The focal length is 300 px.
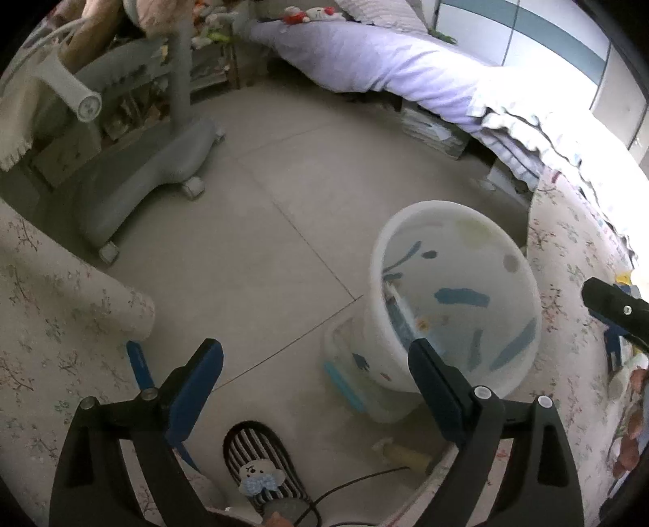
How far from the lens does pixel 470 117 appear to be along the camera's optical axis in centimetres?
45.7

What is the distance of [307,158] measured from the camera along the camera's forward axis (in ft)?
2.423

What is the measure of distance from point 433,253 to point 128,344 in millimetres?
567

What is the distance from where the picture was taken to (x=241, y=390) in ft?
1.392

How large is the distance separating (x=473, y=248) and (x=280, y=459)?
42.1 centimetres

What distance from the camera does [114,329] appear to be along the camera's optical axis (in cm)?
30.2

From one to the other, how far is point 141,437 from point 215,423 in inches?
17.50

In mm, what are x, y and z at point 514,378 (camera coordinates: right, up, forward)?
(166, -88, 150)

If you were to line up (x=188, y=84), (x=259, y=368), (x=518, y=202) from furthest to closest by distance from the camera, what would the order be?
(x=518, y=202) → (x=188, y=84) → (x=259, y=368)

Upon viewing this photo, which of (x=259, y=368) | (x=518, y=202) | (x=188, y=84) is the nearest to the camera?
(x=259, y=368)

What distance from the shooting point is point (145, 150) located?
0.613 meters

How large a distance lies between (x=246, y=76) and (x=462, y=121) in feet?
4.113

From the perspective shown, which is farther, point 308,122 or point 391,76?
point 308,122

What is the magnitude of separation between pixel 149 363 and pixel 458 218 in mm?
603

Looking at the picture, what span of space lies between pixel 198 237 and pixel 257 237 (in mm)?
158

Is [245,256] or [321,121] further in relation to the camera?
[321,121]

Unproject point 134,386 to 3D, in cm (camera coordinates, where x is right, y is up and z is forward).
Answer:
(-33.1, -20.4, 33.7)

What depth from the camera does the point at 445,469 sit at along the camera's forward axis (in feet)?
0.447

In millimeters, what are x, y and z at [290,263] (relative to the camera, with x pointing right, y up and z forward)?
(-57, 24, 555)

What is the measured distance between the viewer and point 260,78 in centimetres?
117.1

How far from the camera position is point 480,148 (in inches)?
33.93

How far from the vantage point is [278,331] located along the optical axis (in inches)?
18.98
